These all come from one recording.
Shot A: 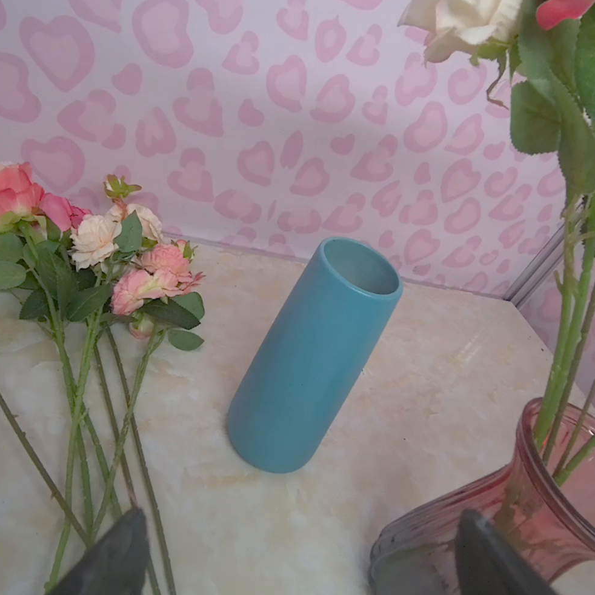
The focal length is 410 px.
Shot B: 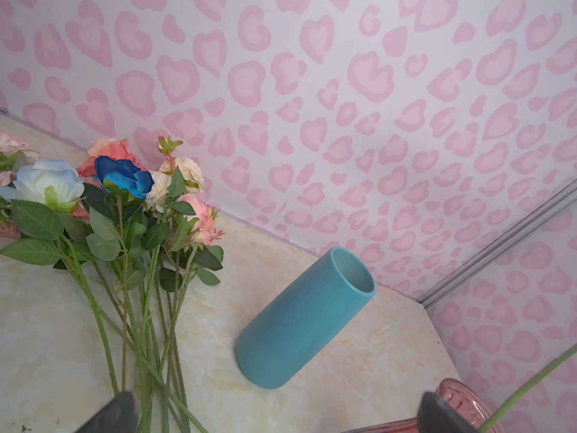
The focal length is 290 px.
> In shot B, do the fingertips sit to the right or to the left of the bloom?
right
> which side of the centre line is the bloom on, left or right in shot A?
right
